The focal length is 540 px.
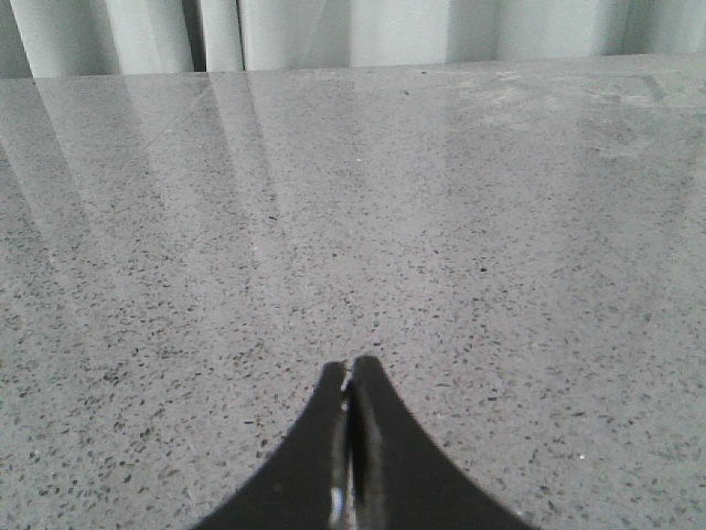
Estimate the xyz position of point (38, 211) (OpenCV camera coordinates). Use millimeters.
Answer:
(-196, -26, 345)

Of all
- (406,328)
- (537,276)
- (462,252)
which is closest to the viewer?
(406,328)

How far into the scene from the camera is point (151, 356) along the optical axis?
22.5cm

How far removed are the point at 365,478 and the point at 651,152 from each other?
37.0 cm

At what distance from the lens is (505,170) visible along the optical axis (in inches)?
14.31

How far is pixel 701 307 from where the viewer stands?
9.20 inches

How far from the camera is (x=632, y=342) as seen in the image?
0.712 ft

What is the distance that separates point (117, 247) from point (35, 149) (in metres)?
0.202

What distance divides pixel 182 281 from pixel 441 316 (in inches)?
5.05

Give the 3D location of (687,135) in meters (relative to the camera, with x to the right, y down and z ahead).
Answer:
(0.246, -0.085, 0.399)

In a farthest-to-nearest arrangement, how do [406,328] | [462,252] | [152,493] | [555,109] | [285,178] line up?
1. [555,109]
2. [285,178]
3. [462,252]
4. [406,328]
5. [152,493]

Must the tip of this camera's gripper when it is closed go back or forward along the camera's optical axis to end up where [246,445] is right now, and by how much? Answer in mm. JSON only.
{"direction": "forward", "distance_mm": 68}

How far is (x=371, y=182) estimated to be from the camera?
0.358 m

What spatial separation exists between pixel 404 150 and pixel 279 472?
0.350 metres

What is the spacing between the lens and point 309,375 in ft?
0.689

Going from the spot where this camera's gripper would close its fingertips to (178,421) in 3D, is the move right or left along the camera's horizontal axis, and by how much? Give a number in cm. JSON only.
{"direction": "left", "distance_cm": 6.4}

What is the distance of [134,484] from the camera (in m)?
0.174

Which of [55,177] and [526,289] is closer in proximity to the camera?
[526,289]

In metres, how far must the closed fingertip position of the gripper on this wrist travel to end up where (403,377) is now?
0.094

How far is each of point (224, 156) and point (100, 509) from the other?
0.286m

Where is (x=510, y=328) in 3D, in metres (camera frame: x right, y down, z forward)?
(0.067, 0.032, 0.228)

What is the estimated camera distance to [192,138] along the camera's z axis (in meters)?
0.446

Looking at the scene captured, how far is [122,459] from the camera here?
0.182m

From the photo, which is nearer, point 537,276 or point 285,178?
point 537,276

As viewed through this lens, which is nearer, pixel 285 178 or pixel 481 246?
pixel 481 246

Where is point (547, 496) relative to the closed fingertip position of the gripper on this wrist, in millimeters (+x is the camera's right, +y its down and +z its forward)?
(56, 41, 47)

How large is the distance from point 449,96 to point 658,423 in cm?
38.5
